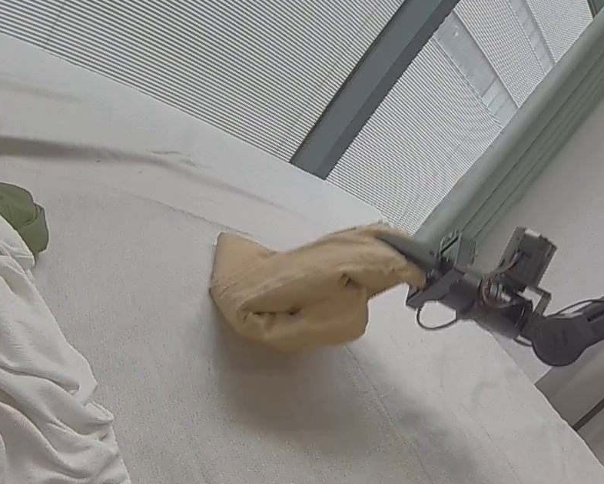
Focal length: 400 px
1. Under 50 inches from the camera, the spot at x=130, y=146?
Yep
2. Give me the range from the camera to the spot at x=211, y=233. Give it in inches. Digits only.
21.9
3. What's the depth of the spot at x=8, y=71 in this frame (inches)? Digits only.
24.0
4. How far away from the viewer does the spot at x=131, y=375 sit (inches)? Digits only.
11.1
